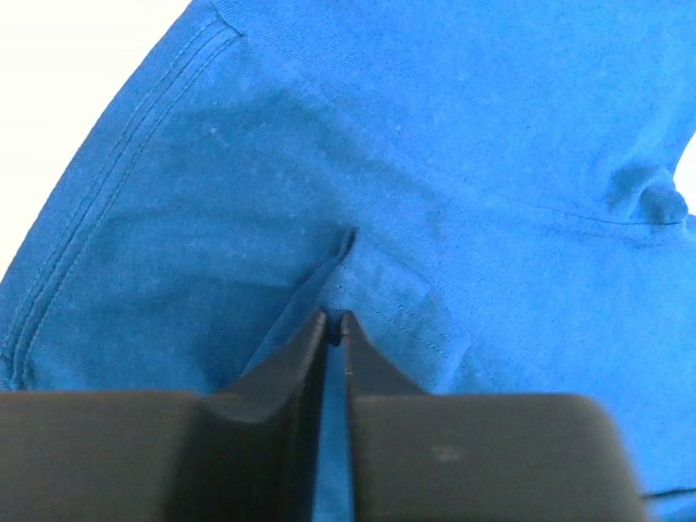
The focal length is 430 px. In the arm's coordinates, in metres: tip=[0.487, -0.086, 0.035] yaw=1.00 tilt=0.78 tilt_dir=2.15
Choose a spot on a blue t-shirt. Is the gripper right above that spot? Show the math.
Blue t-shirt: pixel (446, 171)
Where the gripper would land: (323, 312)
Offset right in the image ≈ 0.050 m
Offset up in the image ≈ 0.051 m
Image right, in the arm's axes = (cos(yaw), sin(yaw)) = (cos(1.00), sin(1.00)) = (0.540, 0.841)
Image up, in the arm's axes = (-sin(yaw), cos(yaw)) = (-0.841, 0.540)
Move = offset right × image right + offset up × image up = 0.050 × (0.540, 0.841) + 0.051 × (-0.841, 0.540) = (-0.016, 0.070) m
Goal = tip + move = (0.487, -0.086) + (-0.016, 0.070) = (0.471, -0.016) m
Distance to move = √((-0.016)² + 0.070²) = 0.072 m
Lined up (within 0.02 m)? 0.072 ≥ 0.02, so no
